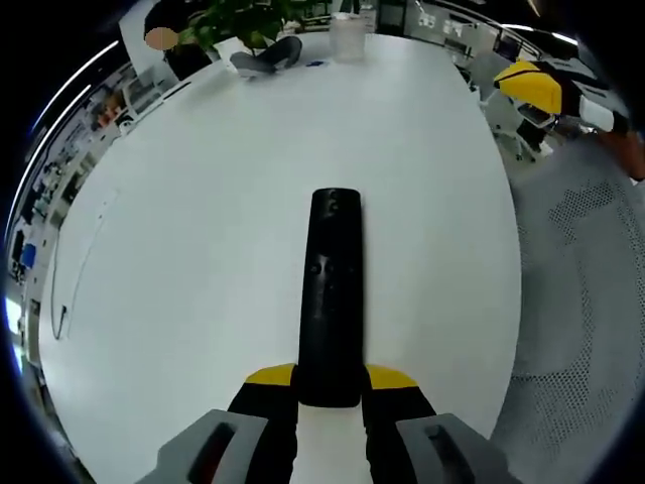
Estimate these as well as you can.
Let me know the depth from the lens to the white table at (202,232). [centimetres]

Estimated at 16.5 cm.

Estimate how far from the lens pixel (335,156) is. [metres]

Close to 0.191 m.

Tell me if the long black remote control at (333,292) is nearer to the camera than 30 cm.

yes

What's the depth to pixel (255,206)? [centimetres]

17.2 cm from the camera.

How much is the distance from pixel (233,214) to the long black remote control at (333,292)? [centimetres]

It's about 11.7 cm.

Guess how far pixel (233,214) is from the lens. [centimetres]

17.0 cm from the camera.

